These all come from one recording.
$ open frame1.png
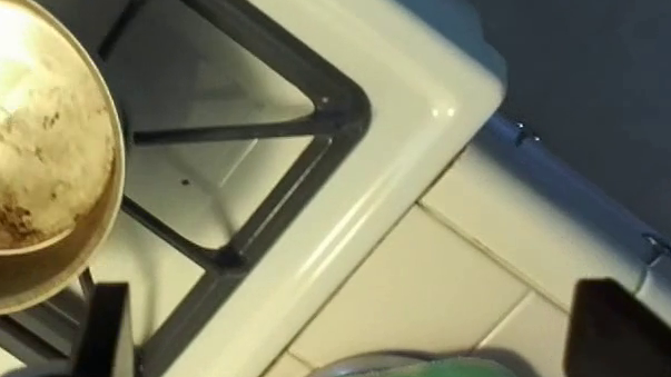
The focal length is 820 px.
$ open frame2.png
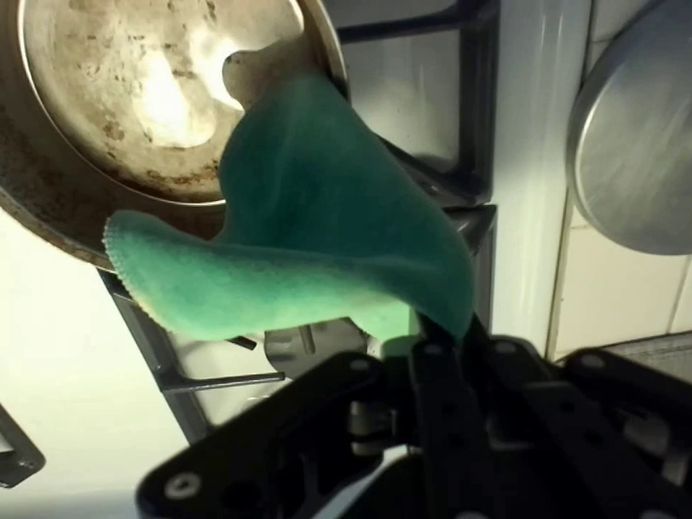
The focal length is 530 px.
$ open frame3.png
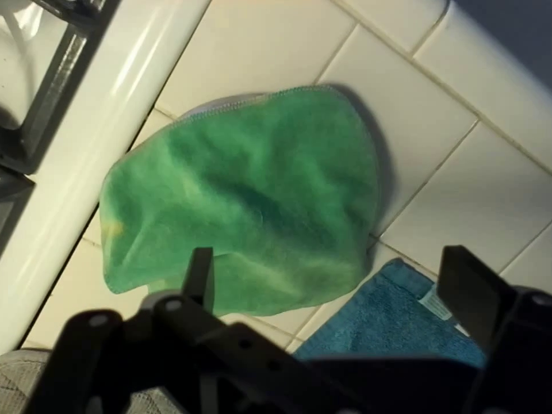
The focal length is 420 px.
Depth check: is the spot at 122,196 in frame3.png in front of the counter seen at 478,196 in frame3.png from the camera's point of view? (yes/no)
yes
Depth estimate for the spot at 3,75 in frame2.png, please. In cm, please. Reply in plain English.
The depth at the spot at 3,75 in frame2.png is 23.5 cm.
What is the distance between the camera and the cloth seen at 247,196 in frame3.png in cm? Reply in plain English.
The depth of the cloth seen at 247,196 in frame3.png is 25.3 cm.
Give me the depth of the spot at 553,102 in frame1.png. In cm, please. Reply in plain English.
Seen from the camera, the spot at 553,102 in frame1.png lies at a depth of 144.4 cm.
